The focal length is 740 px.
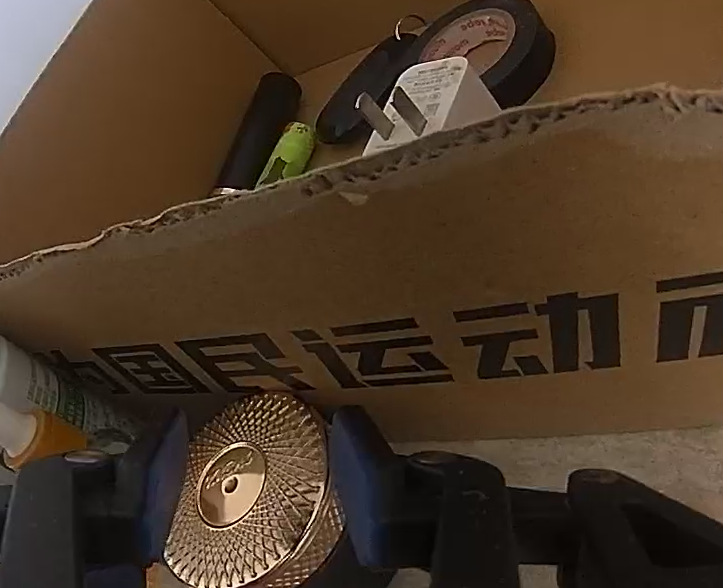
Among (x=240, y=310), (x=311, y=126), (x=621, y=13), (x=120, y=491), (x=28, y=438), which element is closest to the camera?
(x=120, y=491)

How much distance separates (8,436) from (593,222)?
15.6 cm

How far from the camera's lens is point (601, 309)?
0.423 ft

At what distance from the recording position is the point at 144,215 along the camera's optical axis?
1.000ft

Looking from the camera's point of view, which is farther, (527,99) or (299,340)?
(527,99)

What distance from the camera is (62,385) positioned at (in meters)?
0.226

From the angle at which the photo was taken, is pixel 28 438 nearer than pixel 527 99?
Yes

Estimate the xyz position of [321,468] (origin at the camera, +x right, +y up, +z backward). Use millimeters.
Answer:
(-9, -41, -173)

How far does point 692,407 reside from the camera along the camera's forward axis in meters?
0.158

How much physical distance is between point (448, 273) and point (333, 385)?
68mm

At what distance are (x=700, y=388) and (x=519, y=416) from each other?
0.048m

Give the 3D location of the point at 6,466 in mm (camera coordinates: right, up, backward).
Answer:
(-105, -53, -202)

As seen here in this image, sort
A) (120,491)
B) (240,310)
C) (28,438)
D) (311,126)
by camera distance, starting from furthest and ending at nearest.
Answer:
(311,126) → (28,438) → (240,310) → (120,491)

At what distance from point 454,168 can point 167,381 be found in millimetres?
142

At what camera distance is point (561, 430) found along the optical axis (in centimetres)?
18.4

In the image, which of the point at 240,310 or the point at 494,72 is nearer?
the point at 240,310

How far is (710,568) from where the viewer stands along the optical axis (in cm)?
6.8

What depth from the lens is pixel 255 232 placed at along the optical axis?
0.131 m

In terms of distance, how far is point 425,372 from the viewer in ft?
0.553

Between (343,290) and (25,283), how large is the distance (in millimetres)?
91

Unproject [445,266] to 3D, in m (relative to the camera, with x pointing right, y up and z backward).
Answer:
(0.014, 0.005, -0.128)

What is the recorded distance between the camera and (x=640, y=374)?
14.8 cm

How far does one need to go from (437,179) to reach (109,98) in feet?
0.762
